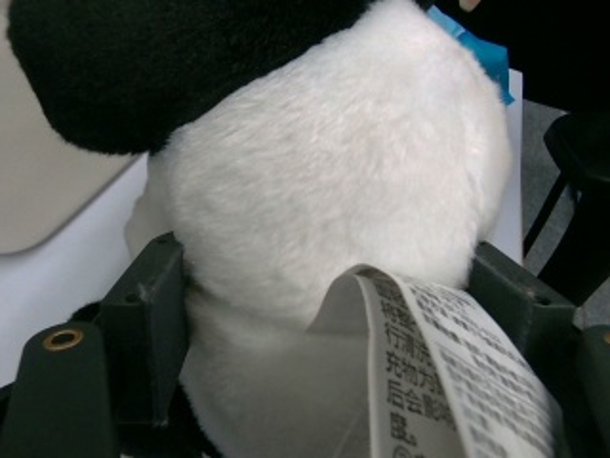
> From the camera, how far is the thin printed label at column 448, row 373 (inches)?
2.3 inches
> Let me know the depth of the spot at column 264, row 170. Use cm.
8.7 centimeters
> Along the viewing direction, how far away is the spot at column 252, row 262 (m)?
0.090 meters
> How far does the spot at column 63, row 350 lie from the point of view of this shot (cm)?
6.1 centimeters
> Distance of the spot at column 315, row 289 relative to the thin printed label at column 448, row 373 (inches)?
1.4 inches
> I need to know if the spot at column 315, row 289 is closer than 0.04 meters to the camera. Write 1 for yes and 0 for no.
0
